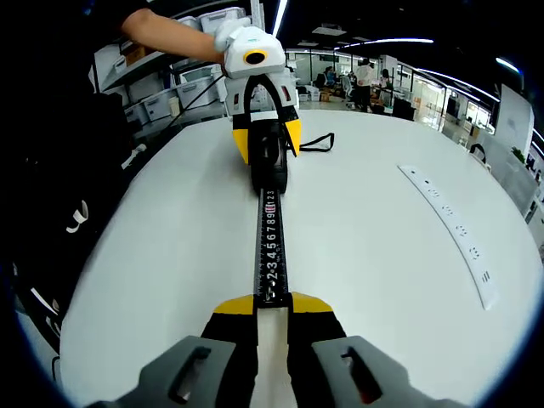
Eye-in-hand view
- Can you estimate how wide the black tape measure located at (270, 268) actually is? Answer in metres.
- 0.024 m
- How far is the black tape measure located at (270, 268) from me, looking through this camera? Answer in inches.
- 5.4 in
